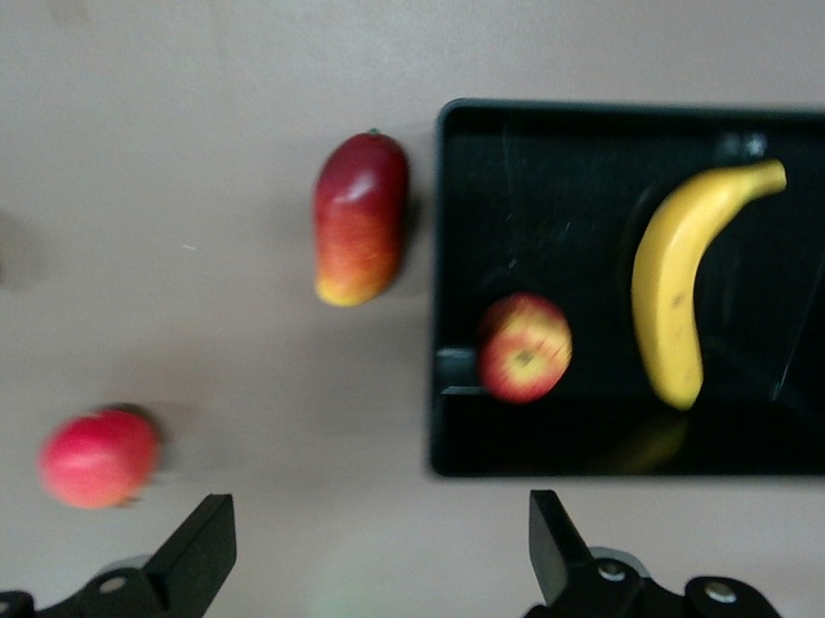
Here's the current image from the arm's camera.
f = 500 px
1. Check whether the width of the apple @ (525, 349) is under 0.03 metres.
nope
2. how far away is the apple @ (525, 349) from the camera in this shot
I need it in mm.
Roughly 342 millimetres from the viewpoint.
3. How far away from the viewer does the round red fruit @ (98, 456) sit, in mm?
The round red fruit @ (98, 456) sits about 384 millimetres away.
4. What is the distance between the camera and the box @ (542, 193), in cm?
Around 36.8 centimetres.
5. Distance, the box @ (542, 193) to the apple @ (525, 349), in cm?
Around 11.8 centimetres.
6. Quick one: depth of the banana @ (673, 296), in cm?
Somewhere near 35.7 centimetres.
